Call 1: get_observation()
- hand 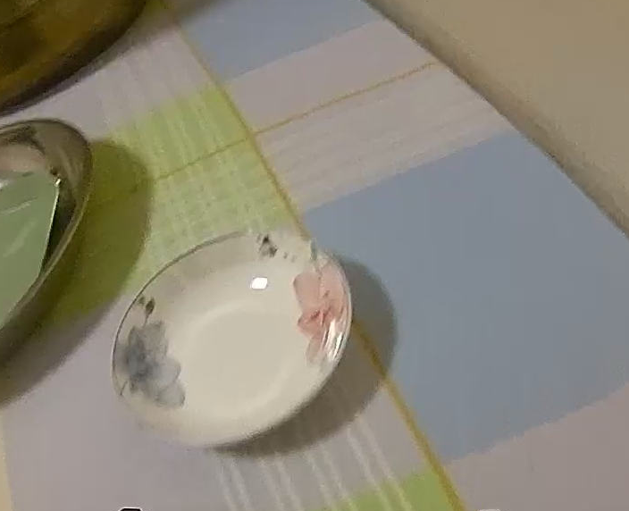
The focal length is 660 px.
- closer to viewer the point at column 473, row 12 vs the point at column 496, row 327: point at column 496, row 327
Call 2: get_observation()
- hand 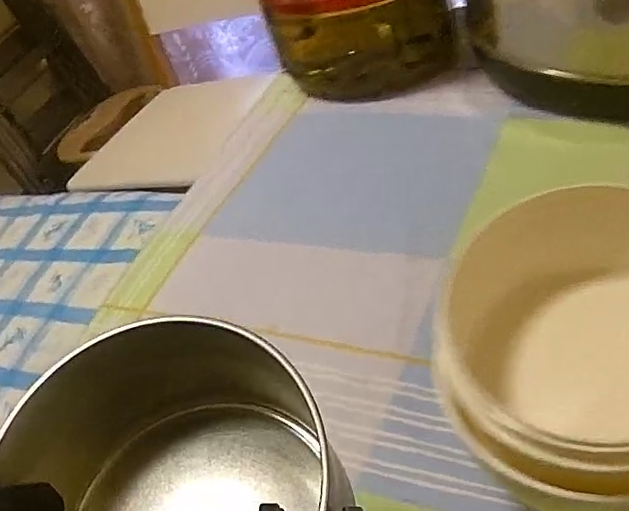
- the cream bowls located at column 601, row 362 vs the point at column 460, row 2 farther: point at column 460, row 2
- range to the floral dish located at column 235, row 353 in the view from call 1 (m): 0.29
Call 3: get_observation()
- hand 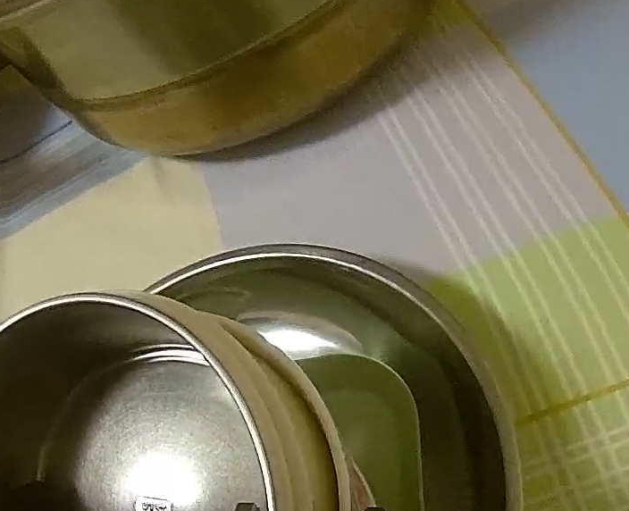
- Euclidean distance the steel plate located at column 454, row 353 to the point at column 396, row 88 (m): 0.17
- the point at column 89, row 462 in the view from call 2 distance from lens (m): 0.19
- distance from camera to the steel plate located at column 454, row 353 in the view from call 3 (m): 0.23
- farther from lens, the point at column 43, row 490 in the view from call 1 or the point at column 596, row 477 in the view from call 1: point at column 43, row 490 in the view from call 1
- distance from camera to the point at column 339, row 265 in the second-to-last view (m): 0.40
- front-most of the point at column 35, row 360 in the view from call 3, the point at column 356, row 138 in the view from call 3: point at column 35, row 360 in the view from call 3
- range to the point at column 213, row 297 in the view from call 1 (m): 0.30
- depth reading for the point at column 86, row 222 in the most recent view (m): 0.39
